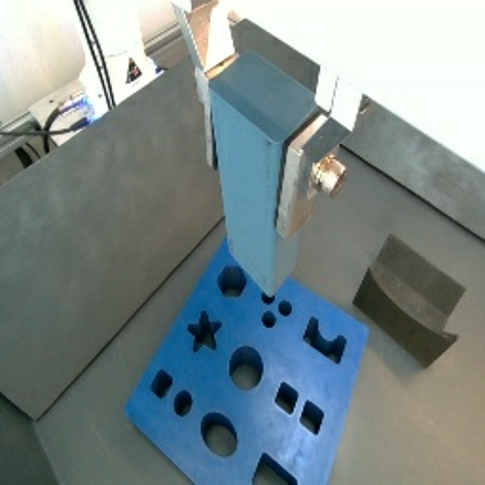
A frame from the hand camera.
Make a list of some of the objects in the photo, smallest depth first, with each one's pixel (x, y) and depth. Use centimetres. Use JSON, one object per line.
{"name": "blue board with holes", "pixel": [245, 387], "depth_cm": 40.3}
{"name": "dark gray curved block", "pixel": [404, 294], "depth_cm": 46.3}

